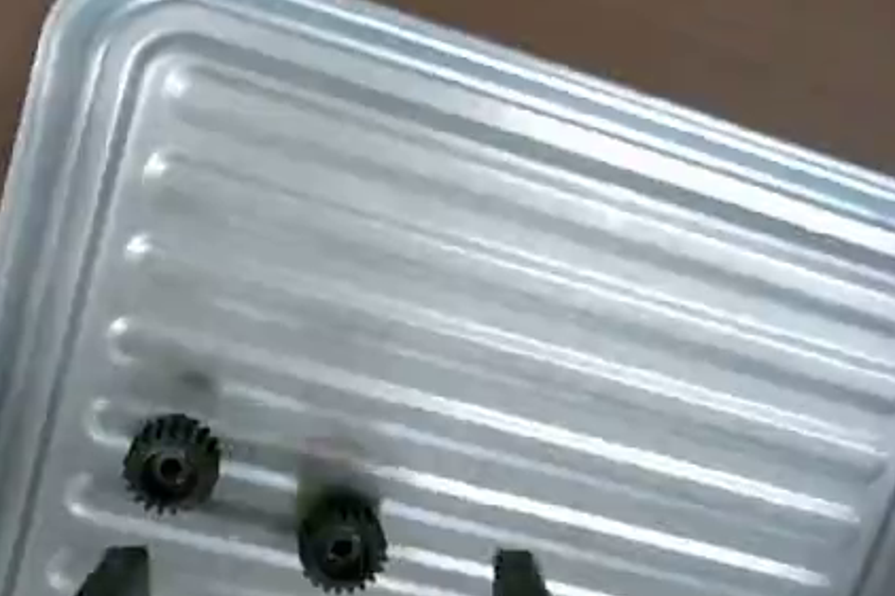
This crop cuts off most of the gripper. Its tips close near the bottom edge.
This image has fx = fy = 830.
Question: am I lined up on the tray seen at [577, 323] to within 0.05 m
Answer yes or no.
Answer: No

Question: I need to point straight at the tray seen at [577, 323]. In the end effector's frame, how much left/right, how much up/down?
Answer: Right by 0.059 m, up by 0.042 m

